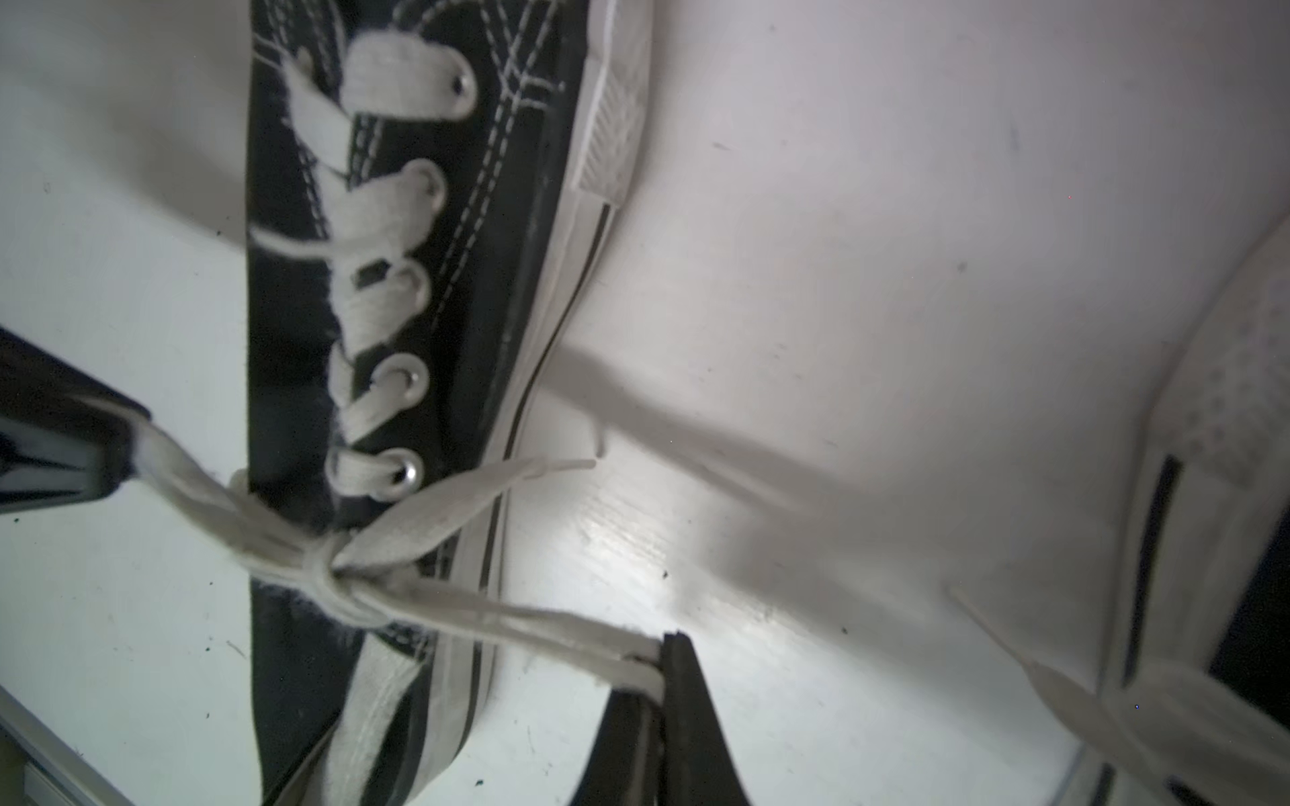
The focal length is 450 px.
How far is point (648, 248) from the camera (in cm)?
10.5
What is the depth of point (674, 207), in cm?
10.2
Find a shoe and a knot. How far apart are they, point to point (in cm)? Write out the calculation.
Shoe: at (445, 121), depth: about 7.5 cm
Knot: at (328, 592), depth: about 8.6 cm
Gap in the image plane: about 8.2 cm
Depth gap = 8.6 - 7.5 = 1.1 cm
Total distance = sqrt(gap in the image plane^2 + depth gap^2) = sqrt(8.2^2 + 1.1^2) = 8.3 cm
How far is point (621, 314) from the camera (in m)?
0.110
